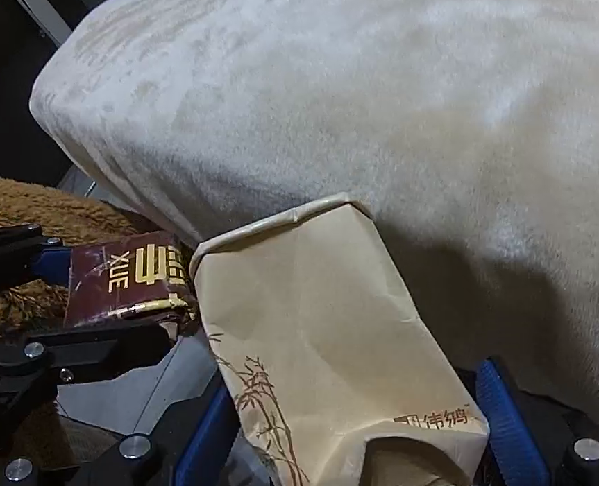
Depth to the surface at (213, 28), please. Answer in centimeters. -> around 23.9 cm
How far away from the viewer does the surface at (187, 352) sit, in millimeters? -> around 751 mm
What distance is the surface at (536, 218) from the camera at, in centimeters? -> around 11.7 cm
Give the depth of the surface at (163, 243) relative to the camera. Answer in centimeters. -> around 18.2 cm
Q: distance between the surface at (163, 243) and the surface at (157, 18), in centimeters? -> around 22.3 cm
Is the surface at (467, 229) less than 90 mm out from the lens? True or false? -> false
